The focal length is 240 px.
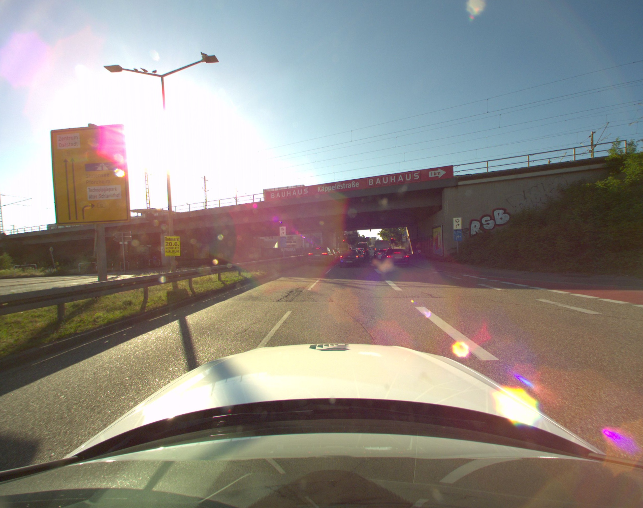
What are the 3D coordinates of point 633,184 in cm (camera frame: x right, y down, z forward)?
(1693, -371, 1324)

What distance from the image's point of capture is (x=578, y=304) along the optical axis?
5.78m

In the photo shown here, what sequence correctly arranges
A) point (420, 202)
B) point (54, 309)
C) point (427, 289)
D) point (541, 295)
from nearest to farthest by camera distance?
point (54, 309) < point (541, 295) < point (427, 289) < point (420, 202)

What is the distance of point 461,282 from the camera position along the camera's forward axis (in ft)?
32.4

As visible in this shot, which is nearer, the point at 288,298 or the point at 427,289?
the point at 288,298

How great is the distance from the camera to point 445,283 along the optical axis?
389 inches

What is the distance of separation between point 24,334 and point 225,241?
4493 cm

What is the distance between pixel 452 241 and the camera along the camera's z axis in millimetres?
19852

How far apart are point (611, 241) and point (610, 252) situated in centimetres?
94

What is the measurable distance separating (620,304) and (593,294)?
1.22m

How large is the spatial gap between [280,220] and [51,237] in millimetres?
49569

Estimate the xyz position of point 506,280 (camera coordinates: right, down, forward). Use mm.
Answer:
(7423, 1128, 9909)

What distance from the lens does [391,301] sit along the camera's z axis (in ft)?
22.3

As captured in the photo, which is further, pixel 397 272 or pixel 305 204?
pixel 305 204

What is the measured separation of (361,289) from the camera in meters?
8.74

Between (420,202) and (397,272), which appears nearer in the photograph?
(397,272)

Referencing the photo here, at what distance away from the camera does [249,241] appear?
55214mm

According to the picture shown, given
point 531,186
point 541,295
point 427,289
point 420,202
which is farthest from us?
point 420,202

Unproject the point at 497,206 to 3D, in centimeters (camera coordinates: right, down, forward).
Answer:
(1332, -352, 1870)

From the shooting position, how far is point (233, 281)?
33.8ft

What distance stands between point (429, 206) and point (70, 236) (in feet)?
195

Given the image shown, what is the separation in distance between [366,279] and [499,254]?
8.68m

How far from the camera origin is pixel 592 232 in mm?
11173
